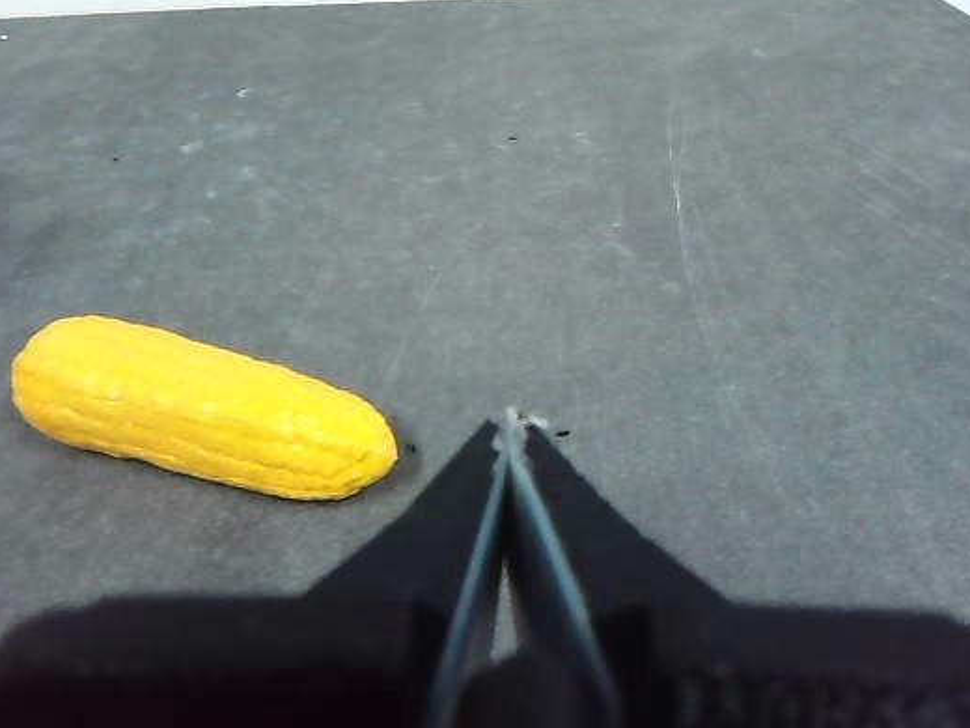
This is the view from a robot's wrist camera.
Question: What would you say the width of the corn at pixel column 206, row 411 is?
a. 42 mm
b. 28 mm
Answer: a

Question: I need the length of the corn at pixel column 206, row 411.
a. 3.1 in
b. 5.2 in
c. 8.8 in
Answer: b

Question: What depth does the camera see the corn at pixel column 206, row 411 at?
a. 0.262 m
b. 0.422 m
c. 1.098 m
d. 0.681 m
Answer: a

